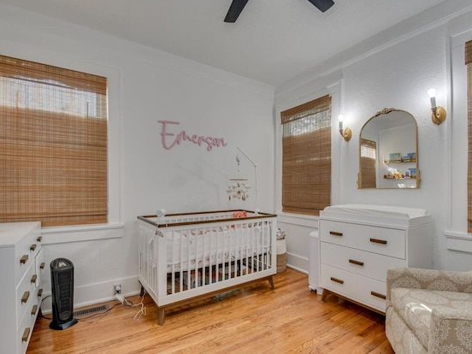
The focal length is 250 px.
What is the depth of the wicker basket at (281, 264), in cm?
323.4
